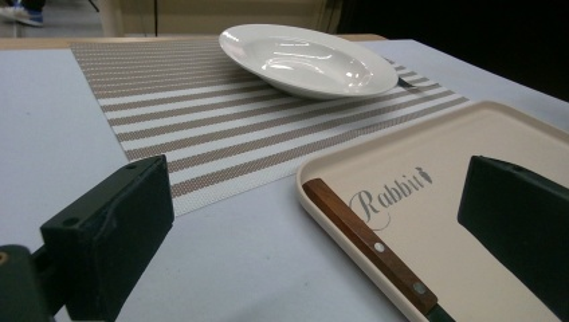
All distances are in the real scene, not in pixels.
A straight line from the point at (565, 153) to the point at (142, 171) would be 43.9 centimeters long.
Of the point at (367, 16) and the point at (565, 153), the shallower in depth is the point at (565, 153).
Comparing how far the point at (142, 171) and the point at (36, 192) are from the camera, the farther is the point at (36, 192).
The point at (430, 179) is at a depth of 24.4 centimeters.
Along the camera's viewing axis, the point at (184, 278) is 14.3 centimeters out.
